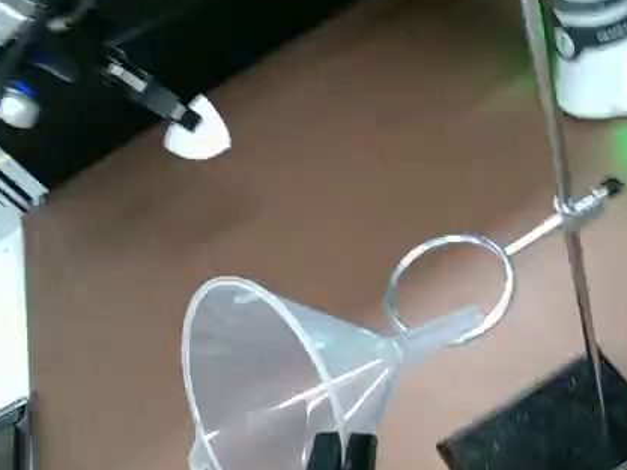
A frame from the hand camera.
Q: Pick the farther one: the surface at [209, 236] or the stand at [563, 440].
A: The surface at [209, 236].
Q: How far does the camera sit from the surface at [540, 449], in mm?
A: About 559 millimetres.
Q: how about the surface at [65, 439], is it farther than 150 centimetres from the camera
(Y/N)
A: N.
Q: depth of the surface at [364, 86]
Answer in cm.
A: About 113.4 centimetres.
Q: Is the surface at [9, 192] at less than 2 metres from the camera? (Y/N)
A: Y.
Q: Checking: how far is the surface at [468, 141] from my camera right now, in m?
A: About 0.912 metres.
